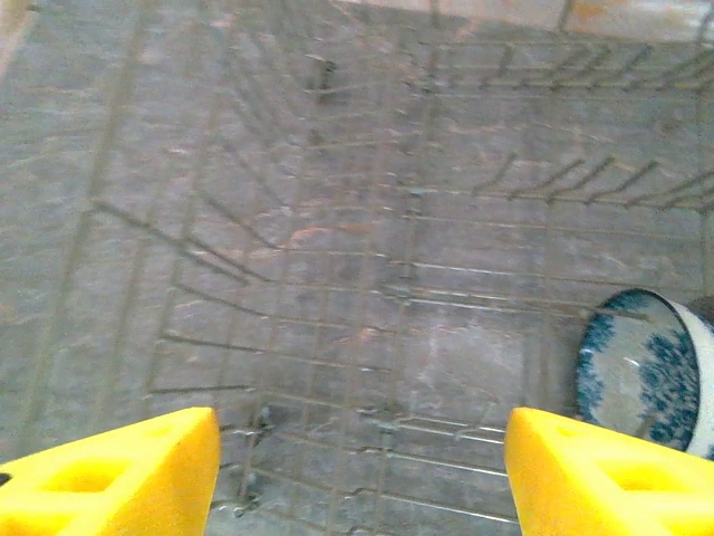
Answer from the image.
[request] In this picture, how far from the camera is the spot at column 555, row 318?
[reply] Approx. 35.6 centimeters
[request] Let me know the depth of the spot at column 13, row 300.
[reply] Approx. 45.0 centimeters
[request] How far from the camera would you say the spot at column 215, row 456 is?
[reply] Approx. 9.2 centimeters
